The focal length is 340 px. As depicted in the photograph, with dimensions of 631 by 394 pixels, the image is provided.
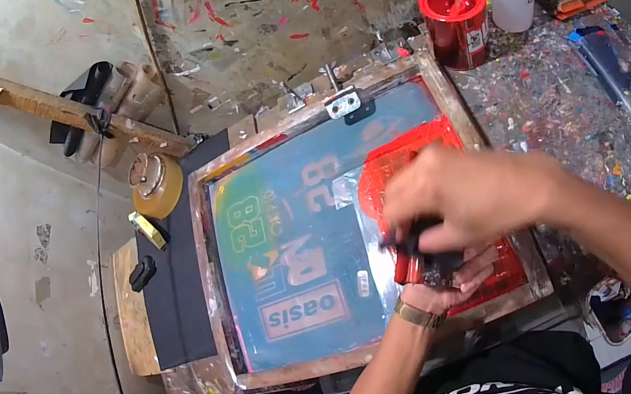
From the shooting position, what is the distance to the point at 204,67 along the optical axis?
2.100ft

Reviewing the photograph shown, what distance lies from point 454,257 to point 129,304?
2.770 feet

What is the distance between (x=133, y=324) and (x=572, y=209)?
96.4 centimetres

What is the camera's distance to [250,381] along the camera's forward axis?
52.7 centimetres

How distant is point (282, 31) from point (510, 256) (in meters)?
0.56

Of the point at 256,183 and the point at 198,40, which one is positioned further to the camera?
the point at 256,183

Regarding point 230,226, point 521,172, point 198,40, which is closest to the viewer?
point 521,172

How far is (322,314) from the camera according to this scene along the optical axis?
0.54 meters

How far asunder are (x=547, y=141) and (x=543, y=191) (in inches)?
13.16

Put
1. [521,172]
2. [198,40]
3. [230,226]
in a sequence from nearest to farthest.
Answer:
[521,172], [198,40], [230,226]

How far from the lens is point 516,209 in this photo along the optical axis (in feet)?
0.67

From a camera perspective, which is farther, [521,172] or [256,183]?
[256,183]

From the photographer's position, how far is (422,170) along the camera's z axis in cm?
22.7

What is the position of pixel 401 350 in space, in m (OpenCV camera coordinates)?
(0.091, 0.174, 0.347)

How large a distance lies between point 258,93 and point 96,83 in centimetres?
36.9

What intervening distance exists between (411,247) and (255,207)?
0.42 metres

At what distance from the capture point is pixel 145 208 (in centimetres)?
77.7

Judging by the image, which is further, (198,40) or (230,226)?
(230,226)

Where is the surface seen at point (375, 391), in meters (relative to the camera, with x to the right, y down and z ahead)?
(0.063, 0.232, 0.353)

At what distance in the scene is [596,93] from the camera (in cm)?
41.7

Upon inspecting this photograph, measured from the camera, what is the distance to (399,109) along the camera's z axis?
583 mm

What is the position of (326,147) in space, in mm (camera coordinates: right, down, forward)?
(19, -91, 626)

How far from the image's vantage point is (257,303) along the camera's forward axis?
1.979ft
